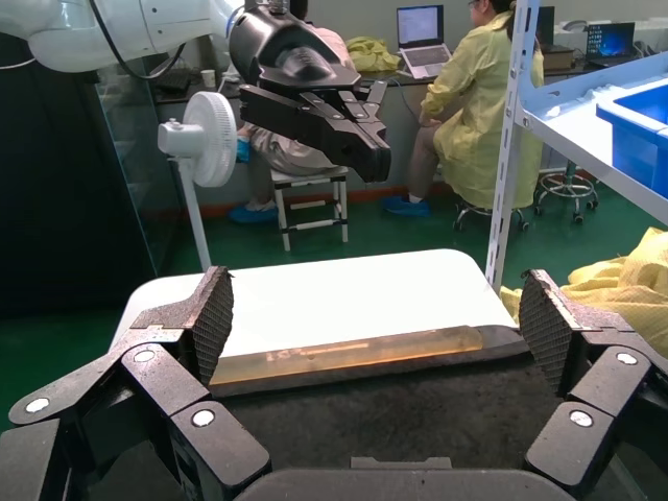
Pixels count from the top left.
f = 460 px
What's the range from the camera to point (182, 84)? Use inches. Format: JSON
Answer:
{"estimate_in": 95.7}
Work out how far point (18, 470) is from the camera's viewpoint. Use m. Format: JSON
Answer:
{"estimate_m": 0.074}
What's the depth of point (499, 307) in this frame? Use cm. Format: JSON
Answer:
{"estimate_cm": 68.3}
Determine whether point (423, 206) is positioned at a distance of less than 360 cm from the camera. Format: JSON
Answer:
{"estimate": true}
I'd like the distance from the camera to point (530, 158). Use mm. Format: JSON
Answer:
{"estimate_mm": 1968}
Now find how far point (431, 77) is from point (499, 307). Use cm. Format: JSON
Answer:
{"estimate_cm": 200.7}
